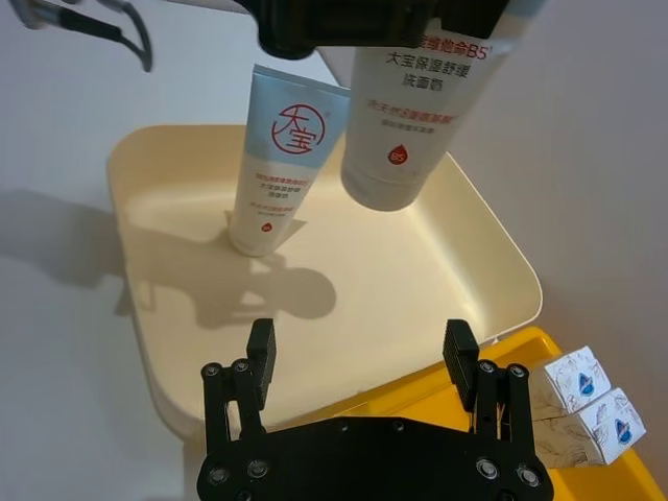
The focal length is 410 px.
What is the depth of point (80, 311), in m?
0.307
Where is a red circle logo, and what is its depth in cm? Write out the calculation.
Location: (297, 129)
Opposite edges: (271, 129), (325, 129)
Apparent span = 325 − 271 = 54 px
Real span ≈ 3.8 cm
Depth = focal length × real span / apparent span = 410 × 3.8 / 54 = 28.9 cm
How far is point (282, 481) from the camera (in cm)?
10.6
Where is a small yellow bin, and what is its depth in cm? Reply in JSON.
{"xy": [425, 396], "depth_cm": 28.8}
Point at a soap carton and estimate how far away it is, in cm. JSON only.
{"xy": [590, 437], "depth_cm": 27.6}
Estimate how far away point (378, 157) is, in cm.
19.7
